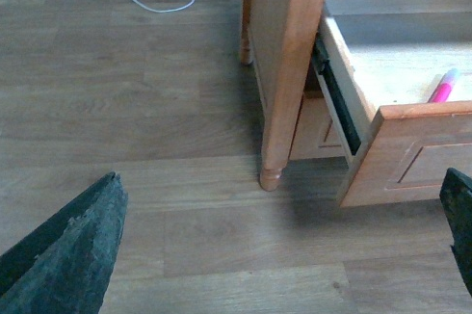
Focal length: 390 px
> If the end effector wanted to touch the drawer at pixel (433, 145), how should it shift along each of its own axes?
right: 15.3 centimeters, down: 11.9 centimeters and forward: 18.5 centimeters
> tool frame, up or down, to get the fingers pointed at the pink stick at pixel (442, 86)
down
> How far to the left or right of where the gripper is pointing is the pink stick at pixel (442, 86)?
right: 23.4 centimeters
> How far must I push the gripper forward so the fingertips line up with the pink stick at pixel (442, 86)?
33.4 centimeters
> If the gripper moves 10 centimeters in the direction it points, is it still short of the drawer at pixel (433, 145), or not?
yes
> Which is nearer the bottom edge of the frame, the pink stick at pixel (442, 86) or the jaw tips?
the jaw tips
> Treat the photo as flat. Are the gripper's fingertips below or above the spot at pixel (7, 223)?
above
